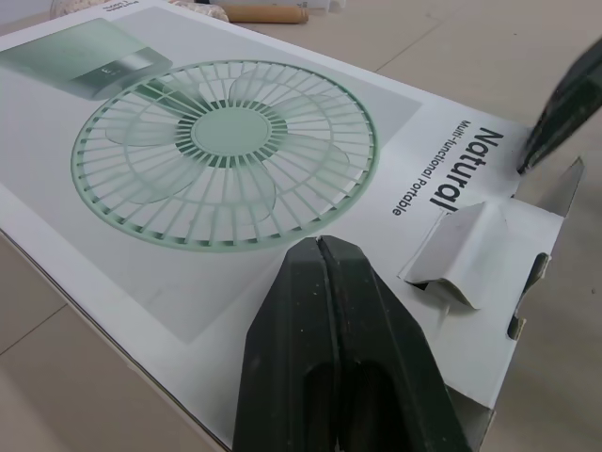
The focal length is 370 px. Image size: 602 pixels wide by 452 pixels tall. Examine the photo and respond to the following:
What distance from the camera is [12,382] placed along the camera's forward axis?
0.158 metres

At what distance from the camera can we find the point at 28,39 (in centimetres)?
18.4

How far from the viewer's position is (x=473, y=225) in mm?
104

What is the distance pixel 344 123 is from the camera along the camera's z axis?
0.145m

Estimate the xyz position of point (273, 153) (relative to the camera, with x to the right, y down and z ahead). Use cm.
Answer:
(-1.0, -2.5, 13.0)

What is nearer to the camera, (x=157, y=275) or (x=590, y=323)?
(x=157, y=275)

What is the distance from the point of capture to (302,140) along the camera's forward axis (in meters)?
0.136

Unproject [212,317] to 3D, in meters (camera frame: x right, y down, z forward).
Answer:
(-0.022, 0.023, 0.089)

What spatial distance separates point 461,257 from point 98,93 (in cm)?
15.2

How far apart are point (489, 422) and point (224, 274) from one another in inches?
2.83

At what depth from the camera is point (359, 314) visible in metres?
0.065

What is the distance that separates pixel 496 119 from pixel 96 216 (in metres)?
0.155

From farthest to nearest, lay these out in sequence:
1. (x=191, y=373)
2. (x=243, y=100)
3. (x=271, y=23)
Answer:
(x=271, y=23), (x=243, y=100), (x=191, y=373)

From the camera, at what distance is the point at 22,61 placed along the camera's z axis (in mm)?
169

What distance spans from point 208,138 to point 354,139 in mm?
54

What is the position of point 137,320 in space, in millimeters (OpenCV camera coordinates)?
(-39, 23, 87)

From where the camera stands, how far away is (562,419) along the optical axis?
14.9 cm

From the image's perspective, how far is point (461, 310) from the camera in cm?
9.6

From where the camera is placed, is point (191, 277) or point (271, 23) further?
point (271, 23)

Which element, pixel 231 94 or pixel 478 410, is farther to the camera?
pixel 231 94

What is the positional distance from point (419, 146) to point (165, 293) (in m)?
0.103

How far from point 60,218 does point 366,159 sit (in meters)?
0.100

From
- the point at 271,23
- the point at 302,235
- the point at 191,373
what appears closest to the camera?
the point at 191,373
